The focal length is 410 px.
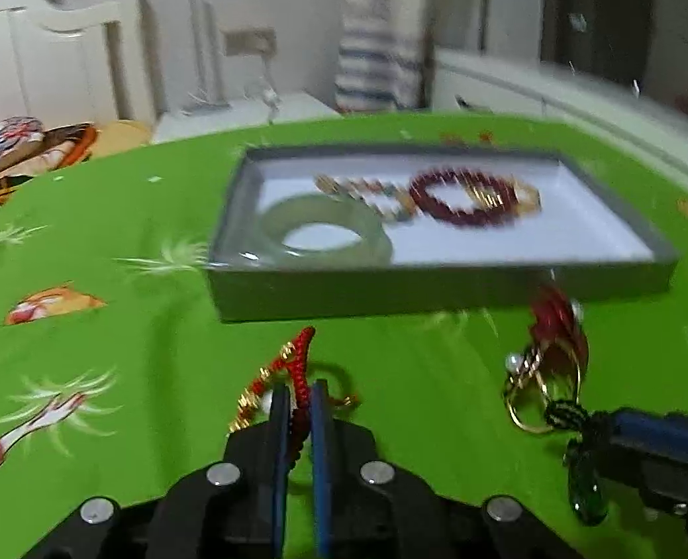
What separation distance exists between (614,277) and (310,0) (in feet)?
4.557

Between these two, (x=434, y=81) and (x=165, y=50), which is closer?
(x=434, y=81)

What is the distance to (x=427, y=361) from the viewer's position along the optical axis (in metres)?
0.185

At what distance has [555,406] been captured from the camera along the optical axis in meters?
0.123

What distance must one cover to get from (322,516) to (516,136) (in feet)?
1.688

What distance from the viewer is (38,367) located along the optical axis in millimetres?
167

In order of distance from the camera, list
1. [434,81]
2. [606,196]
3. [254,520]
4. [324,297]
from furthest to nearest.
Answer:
[434,81]
[606,196]
[324,297]
[254,520]

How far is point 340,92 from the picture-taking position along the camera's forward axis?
1.154 metres

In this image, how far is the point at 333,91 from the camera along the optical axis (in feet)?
4.609

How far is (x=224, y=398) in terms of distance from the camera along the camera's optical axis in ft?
0.538

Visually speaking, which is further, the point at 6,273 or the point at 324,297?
the point at 6,273

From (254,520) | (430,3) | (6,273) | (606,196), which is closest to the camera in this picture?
(254,520)

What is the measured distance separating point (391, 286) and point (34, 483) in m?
0.187

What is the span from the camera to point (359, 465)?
0.272 feet

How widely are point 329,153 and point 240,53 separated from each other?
1.164 metres

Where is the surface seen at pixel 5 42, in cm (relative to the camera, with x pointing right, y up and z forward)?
(-107.9, 81.1, 82.3)

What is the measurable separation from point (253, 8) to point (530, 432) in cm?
143.4

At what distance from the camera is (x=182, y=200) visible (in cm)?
31.1

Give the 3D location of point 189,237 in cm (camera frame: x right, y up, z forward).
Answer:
(-10.4, 2.9, 26.4)

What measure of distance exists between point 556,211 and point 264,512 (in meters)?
0.321

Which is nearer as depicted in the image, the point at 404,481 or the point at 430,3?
the point at 404,481

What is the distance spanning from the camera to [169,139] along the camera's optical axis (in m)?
0.982

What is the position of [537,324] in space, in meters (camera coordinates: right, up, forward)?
(0.088, -0.019, 0.171)
